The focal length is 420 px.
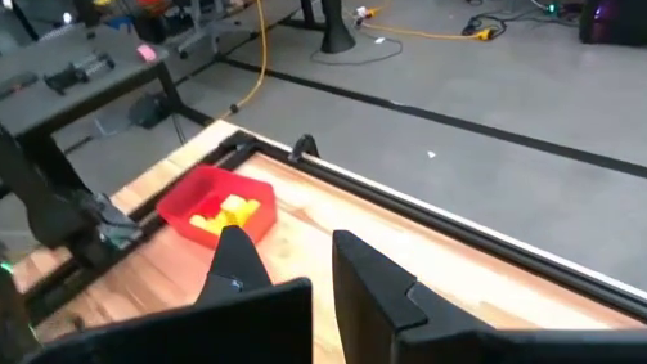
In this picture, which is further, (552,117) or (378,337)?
(552,117)

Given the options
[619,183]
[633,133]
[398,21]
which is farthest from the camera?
[398,21]

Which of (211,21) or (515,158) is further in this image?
(211,21)

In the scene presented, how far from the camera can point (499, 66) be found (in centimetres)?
253.7

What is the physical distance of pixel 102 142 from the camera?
267.7cm

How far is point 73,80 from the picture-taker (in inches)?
38.13

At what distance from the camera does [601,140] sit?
1.941 meters

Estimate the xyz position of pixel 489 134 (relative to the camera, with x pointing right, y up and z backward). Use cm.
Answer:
(80.9, 23.5, -209.5)

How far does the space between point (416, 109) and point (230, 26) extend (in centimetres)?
204.6

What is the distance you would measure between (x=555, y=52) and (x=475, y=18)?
2.169 feet

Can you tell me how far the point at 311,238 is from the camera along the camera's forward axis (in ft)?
2.243

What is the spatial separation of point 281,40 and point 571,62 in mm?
2058

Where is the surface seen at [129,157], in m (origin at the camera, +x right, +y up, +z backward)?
(-1.191, 0.150, -2.482)

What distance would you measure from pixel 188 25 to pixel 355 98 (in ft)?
6.404

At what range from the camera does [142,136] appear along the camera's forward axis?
8.611 feet

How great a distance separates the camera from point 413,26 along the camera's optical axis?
3137 mm

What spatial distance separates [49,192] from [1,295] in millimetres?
360

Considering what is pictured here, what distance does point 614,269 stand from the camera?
1477mm

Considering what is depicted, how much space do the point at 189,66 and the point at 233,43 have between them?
0.434 metres

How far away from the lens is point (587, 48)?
252.9cm

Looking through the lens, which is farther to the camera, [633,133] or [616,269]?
[633,133]

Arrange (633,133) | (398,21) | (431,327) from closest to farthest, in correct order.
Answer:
(431,327)
(633,133)
(398,21)

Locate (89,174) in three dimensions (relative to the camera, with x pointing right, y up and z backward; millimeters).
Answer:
(-1406, 46, -2414)
